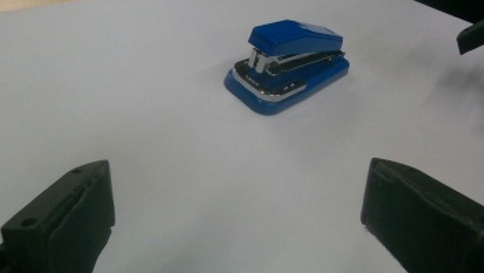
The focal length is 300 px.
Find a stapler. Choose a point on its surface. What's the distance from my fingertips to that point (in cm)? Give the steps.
Where the fingertips would meet: at (233, 174), depth ≈ 11.4 cm
Stapler: at (296, 62), depth ≈ 25.2 cm
Forward = object depth - fingertip depth = 25.2 - 11.4 = 13.8 cm
Right of the fingertips ≈ 6.5 cm
Down from the fingertips ≈ -8.6 cm
Total distance = √(forward² + right² + down²) = √(13.8² + 6.5² + (-8.6)²) = 17.5 cm
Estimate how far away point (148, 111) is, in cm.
22.2
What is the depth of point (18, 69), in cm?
23.0
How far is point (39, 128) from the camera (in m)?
0.196
